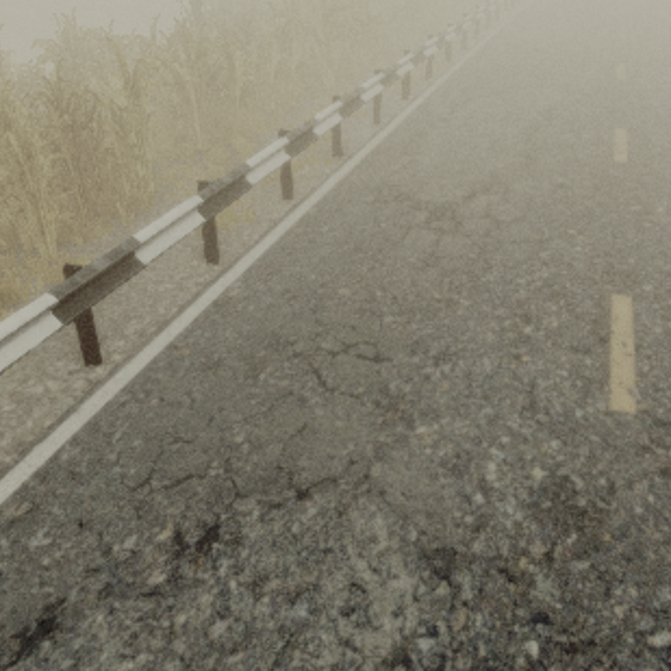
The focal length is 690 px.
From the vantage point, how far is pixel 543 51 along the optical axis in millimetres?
17134

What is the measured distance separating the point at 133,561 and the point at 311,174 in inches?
275

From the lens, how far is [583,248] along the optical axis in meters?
7.02

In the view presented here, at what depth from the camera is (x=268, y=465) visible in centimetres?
444

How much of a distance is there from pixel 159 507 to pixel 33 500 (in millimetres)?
799

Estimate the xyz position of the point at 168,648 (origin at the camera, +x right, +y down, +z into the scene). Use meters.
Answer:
(-0.78, 1.47, 3.39)

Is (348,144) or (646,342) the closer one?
(646,342)

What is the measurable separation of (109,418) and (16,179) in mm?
3391

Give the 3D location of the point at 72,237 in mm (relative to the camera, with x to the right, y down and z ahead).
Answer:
(-2978, -1130, 7975)

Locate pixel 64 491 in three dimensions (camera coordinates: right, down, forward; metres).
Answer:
(-1.65, 0.95, 4.36)

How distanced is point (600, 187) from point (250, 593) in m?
6.96

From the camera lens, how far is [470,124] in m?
11.3

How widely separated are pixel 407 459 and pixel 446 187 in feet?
16.9

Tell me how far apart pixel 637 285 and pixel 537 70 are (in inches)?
408

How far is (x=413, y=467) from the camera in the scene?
14.3 ft

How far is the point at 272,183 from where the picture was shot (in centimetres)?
961

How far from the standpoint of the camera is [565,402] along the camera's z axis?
191 inches

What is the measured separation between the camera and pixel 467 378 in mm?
5136

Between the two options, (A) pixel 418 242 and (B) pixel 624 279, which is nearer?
(B) pixel 624 279

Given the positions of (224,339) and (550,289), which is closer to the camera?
(224,339)

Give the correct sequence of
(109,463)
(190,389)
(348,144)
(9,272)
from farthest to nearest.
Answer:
(348,144) → (9,272) → (190,389) → (109,463)

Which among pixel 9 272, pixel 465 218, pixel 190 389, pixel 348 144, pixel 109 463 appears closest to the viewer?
pixel 109 463

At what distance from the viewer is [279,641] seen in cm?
338
